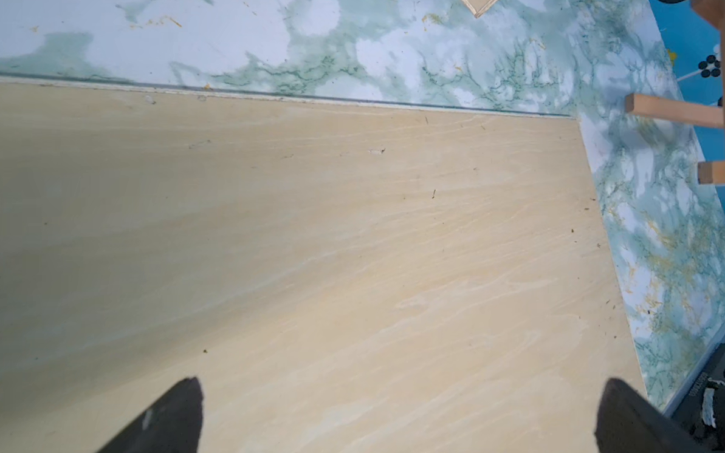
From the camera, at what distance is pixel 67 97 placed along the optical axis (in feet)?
0.58

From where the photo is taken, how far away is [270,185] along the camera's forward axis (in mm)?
218

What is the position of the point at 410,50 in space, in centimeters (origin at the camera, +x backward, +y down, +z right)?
(-29.1, -12.4, 3.7)

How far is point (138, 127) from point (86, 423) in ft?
0.37

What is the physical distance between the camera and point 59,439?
0.550 ft

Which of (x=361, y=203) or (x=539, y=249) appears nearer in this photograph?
(x=361, y=203)

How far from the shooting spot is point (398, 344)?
245 mm

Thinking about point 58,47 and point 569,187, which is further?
point 569,187

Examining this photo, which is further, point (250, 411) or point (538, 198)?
point (538, 198)

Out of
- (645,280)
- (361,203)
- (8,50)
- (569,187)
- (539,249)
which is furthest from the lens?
(645,280)

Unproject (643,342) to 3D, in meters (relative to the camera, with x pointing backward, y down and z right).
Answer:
(-0.392, 0.103, 0.273)

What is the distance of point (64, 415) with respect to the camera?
0.17m

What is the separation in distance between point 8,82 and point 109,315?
9.6 cm

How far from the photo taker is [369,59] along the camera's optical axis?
271 mm

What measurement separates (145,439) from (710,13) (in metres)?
0.49

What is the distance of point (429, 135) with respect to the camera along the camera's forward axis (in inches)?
10.97

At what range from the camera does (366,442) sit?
227mm

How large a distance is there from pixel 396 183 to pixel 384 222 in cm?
2.6

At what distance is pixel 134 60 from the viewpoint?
198mm

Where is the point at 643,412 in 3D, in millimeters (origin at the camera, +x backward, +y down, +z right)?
(-83, 34, 56)

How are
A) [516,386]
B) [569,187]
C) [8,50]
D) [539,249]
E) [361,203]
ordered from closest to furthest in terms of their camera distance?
[8,50], [361,203], [516,386], [539,249], [569,187]

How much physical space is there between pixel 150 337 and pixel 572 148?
35.9cm

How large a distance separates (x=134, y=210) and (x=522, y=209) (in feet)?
0.86
